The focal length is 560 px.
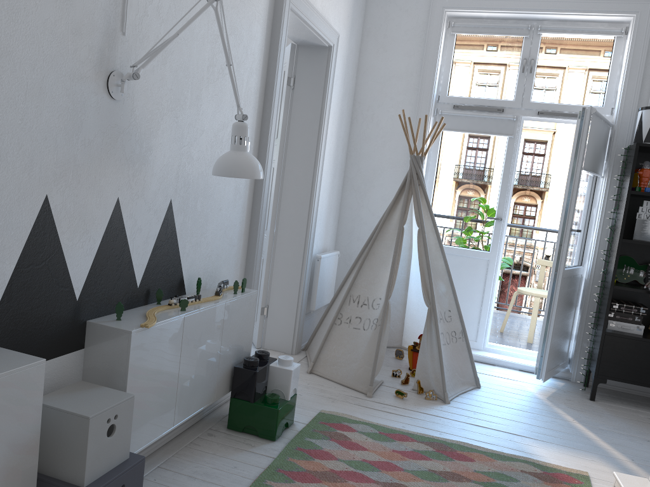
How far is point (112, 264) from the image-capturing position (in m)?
1.94

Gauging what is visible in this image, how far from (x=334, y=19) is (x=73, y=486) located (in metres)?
3.16

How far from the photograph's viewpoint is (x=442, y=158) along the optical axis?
4.39 metres

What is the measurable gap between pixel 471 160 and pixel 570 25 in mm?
1160

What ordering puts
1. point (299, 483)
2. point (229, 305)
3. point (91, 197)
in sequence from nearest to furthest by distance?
1. point (91, 197)
2. point (299, 483)
3. point (229, 305)

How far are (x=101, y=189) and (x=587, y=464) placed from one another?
8.19ft

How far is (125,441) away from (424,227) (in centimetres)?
231

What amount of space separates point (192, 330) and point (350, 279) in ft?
5.93

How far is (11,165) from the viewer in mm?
1484

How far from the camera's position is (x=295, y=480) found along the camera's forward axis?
221 cm

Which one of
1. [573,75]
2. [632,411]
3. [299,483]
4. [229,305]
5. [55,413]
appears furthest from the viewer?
[573,75]

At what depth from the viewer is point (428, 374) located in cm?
348

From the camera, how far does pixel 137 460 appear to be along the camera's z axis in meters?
1.74

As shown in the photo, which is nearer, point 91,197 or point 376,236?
point 91,197

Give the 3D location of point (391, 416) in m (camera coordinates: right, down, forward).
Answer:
(0.36, 0.90, 2.99)

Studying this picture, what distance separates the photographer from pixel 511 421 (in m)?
3.13

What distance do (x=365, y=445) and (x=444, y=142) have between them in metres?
2.59

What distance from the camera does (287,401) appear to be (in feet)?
8.62

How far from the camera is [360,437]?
2.67 m

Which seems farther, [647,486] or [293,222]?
[293,222]

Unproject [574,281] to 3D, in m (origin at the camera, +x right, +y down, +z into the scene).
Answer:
(1.75, 0.24, 3.95)

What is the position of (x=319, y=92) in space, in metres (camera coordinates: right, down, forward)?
(-0.04, -1.01, 3.66)

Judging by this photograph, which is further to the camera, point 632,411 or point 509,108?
point 509,108
